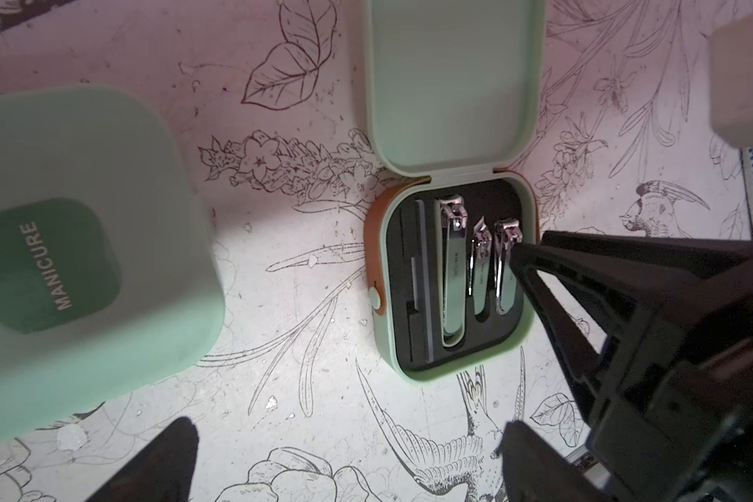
camera range to the darker green matt label: 4.7 inches.
the lid seen at x=456, y=17 side relative to gripper (left/right): Right.
left-right and up-down from the gripper's centerline to the darker green matt label: 4.3 inches left, then 1.2 inches up.
the mint-green case seen at x=52, y=297 side relative to gripper (left/right): Left.
axial distance tip to the lid seen at x=456, y=17: 6.6 inches.
forward distance from the jaw tips along the approach axis to the mint-green case seen at x=52, y=297: 1.6 inches.
